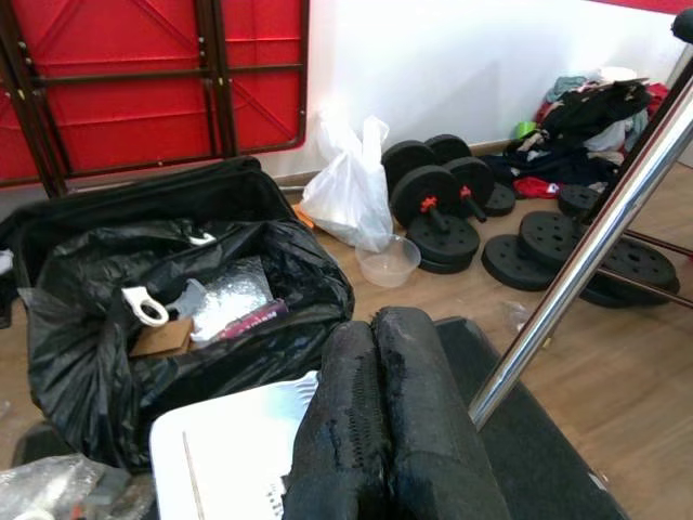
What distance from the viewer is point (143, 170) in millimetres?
1068

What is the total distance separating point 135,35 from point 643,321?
135.6 centimetres

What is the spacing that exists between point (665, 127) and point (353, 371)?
0.920 ft

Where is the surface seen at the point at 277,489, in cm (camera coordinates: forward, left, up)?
(45.2, 7.8, -23.6)

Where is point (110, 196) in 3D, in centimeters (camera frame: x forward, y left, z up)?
(79.1, 43.9, 11.6)

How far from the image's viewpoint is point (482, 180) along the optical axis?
4.237 feet

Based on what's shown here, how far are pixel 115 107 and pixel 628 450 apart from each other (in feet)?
4.191

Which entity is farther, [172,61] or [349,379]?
[172,61]

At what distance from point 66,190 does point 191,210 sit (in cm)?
31.8

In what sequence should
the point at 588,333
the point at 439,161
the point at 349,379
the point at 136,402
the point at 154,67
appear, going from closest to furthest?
1. the point at 349,379
2. the point at 136,402
3. the point at 154,67
4. the point at 588,333
5. the point at 439,161

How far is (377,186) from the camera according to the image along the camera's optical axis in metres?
1.165

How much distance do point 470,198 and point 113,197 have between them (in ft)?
3.012

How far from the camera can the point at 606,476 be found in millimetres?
808

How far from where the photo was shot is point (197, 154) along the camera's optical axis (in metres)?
1.106

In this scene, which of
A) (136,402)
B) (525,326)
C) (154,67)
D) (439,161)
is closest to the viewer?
(525,326)

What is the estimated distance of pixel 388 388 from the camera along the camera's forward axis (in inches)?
2.84

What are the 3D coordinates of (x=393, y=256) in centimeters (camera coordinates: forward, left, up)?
(118.3, -11.0, 1.2)

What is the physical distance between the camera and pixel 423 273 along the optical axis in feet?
3.836

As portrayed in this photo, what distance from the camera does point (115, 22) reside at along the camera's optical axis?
2.851 ft

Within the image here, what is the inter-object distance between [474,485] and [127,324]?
0.725 m

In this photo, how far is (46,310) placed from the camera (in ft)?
2.099

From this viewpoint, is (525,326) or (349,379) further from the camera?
(525,326)
